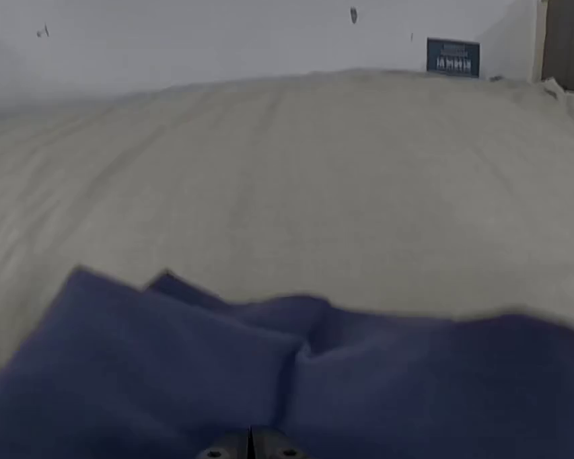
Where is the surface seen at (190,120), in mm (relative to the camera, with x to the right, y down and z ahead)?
(-140, -163, 542)

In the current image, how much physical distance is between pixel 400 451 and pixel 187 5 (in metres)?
1.190

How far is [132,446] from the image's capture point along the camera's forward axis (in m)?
0.116

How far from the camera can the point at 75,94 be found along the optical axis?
1104mm

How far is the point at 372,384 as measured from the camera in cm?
13.6

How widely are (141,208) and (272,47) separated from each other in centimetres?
91.7

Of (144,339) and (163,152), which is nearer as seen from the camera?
(144,339)

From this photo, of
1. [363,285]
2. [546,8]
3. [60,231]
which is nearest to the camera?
[363,285]

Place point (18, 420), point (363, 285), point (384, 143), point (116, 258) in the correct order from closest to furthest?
1. point (18, 420)
2. point (363, 285)
3. point (116, 258)
4. point (384, 143)

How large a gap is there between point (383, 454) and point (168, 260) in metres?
0.173

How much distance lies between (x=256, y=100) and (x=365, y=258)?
50.4 centimetres

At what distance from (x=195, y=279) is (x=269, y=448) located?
0.147 m

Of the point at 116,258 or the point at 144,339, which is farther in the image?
the point at 116,258

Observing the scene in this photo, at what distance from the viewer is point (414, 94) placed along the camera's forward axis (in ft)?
2.201

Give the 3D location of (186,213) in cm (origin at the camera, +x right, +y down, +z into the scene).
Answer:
(-7.7, -1.3, 29.0)

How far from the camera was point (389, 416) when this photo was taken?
126 mm

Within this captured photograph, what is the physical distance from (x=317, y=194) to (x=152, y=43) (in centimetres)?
100.6

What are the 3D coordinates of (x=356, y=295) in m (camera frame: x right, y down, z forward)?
(0.038, 0.035, 0.204)

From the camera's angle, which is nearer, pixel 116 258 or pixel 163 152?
pixel 116 258

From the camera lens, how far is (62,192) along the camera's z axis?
13.52 inches

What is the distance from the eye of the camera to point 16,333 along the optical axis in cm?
17.8

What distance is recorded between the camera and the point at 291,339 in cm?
15.6

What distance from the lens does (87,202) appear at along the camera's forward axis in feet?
1.043
